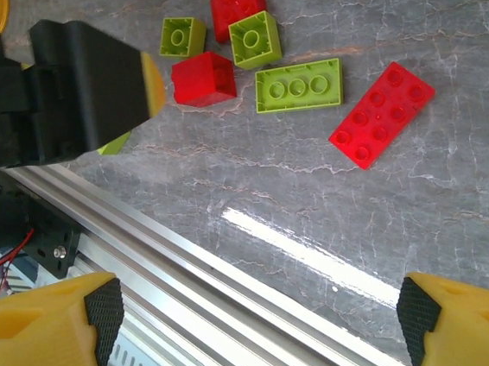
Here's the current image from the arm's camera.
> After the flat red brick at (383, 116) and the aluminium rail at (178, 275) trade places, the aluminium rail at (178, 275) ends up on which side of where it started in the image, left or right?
right
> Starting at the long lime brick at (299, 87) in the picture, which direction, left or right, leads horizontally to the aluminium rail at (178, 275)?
left
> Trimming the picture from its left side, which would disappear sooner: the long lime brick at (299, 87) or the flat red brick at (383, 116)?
the long lime brick
